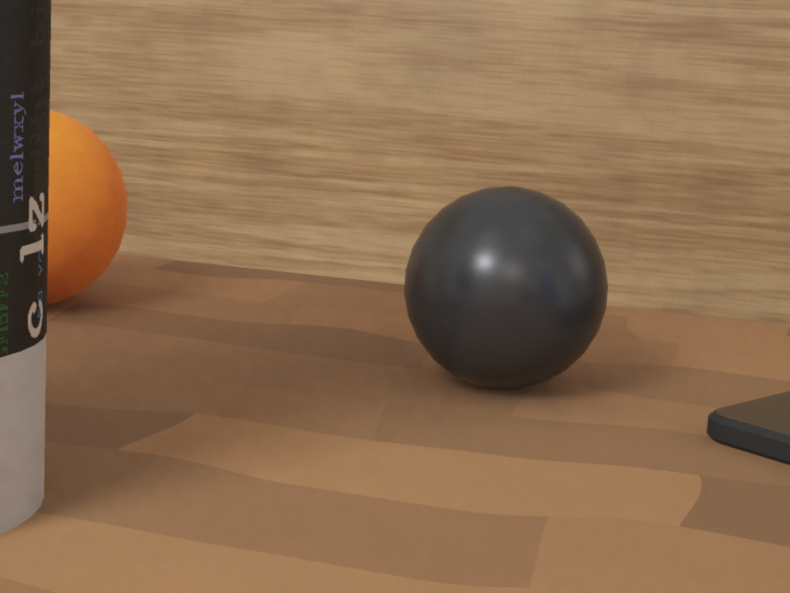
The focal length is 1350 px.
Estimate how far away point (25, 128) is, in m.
0.287
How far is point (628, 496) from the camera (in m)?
0.349
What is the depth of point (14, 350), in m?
0.293
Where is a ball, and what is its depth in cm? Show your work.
Location: (506, 287)
Opposite edges: (404, 287), (607, 287)
Size in the image = 607 − 404 = 203 px
Real size ≈ 6.5 cm
Distance = focal length × real size / size in the image = 1350 × 6.5 / 203 = 43.2 cm
